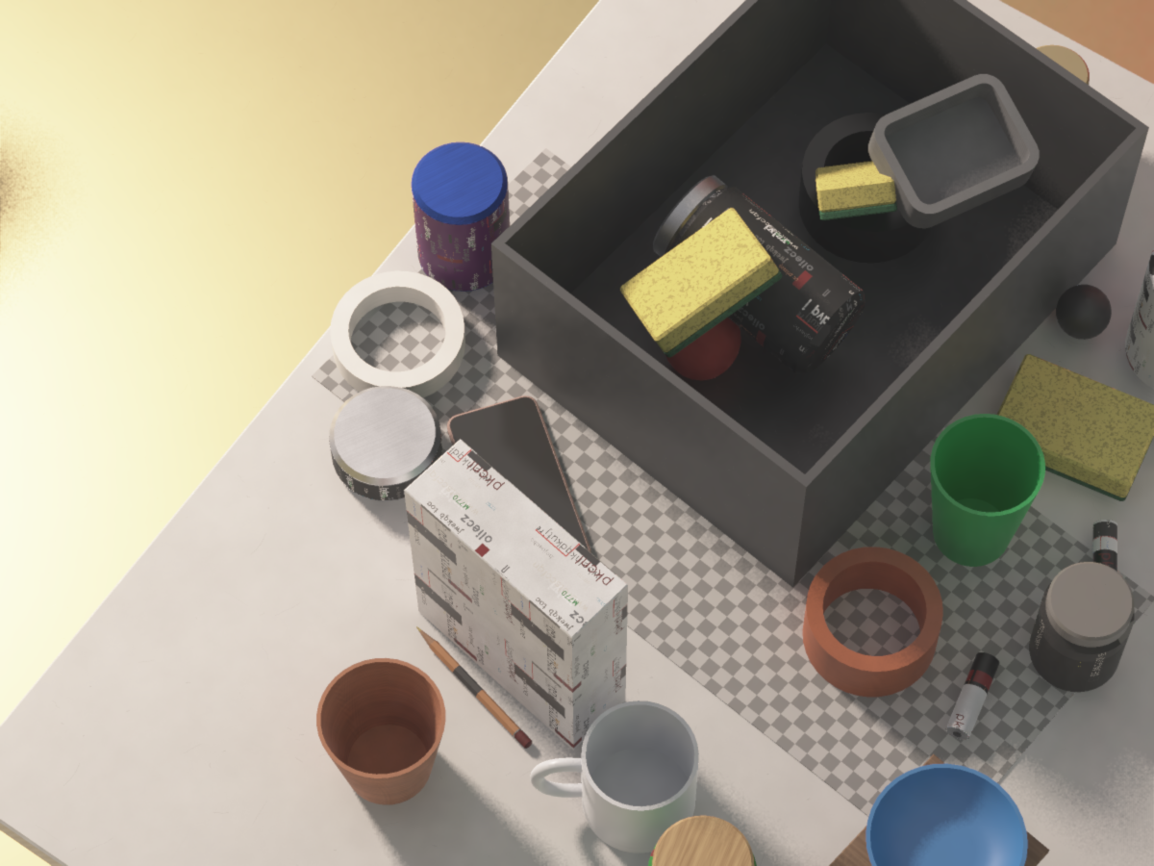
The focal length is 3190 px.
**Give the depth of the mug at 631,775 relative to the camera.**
2.32 m.

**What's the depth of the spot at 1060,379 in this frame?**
2.44 m.

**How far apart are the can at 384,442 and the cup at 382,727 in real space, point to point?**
0.22 m.

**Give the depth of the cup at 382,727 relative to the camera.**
2.34 m.

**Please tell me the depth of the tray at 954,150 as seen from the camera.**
2.43 m.

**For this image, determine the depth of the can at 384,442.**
2.41 m.

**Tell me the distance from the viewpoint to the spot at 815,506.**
2.29 m.

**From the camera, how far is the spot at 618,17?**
2.63 m.

